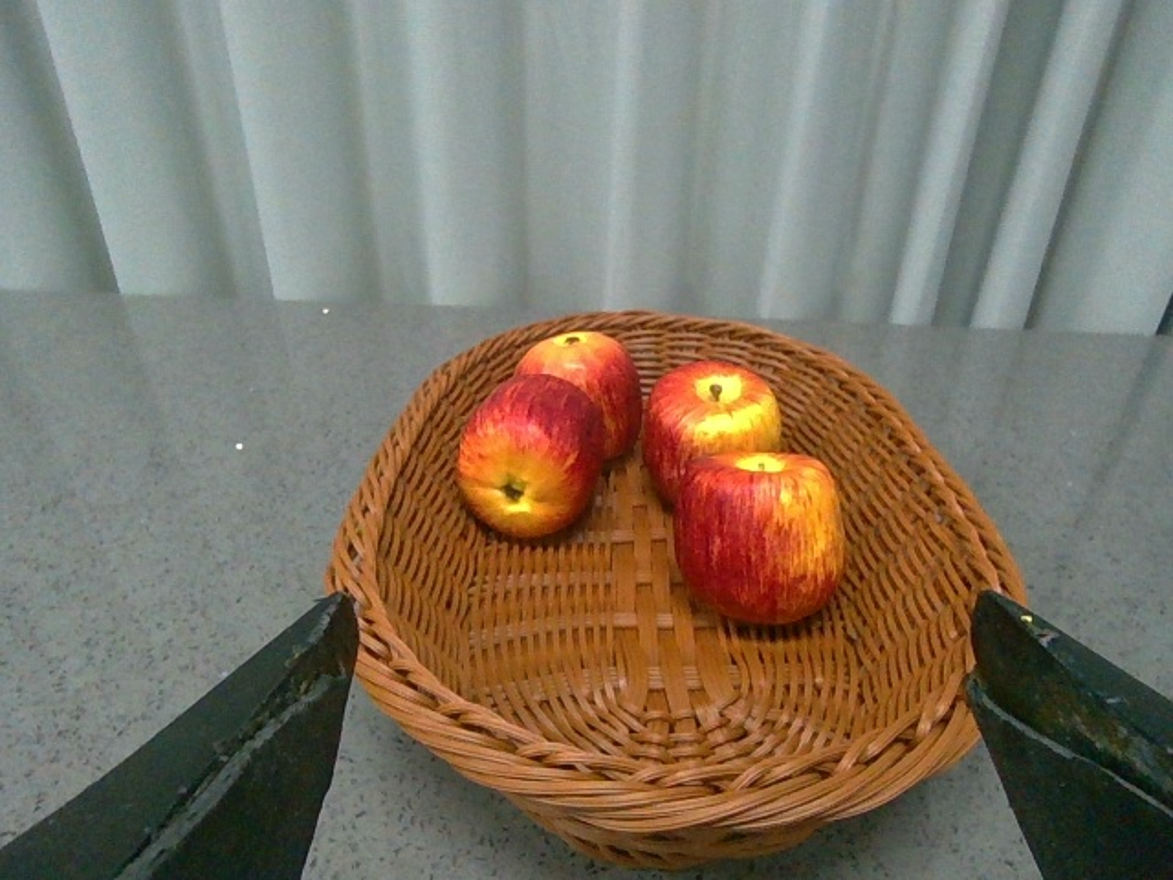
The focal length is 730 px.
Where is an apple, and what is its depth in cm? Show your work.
Pixel: (759, 541)
Edge pixels: (675, 539), (844, 539)
Span in pixels = 844 - 675 = 169 px
Actual span ≈ 6.3 cm
Depth = focal length × actual span / span in pixels = 730 × 6.3 / 169 = 27.2 cm
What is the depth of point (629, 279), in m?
0.66
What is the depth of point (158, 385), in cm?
51.3
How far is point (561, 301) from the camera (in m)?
0.71
